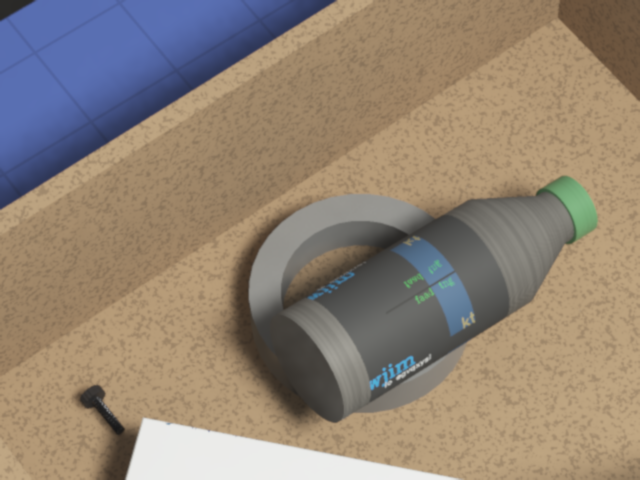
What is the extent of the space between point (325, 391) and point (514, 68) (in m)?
0.241

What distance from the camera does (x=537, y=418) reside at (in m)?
1.198

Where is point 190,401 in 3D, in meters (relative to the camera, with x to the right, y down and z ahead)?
(-0.061, 0.076, 1.205)

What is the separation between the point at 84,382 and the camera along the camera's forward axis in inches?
47.66

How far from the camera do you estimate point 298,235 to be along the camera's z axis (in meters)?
1.222

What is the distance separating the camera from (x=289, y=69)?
3.845 ft

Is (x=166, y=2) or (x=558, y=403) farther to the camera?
(x=166, y=2)

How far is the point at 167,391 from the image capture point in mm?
1208

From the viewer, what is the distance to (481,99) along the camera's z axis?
1287 millimetres

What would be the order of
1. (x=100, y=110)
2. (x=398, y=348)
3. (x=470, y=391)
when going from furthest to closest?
(x=100, y=110)
(x=470, y=391)
(x=398, y=348)

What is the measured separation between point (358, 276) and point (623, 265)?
0.160 meters

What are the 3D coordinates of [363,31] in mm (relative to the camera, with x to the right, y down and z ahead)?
(20, -97, 1190)

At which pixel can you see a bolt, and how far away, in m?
(96, 401), 1.197 m

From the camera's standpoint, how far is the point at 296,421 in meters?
1.199

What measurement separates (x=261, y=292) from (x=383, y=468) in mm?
115

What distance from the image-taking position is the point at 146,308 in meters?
1.230

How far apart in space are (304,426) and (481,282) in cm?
11.6

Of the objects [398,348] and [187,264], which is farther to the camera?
[187,264]
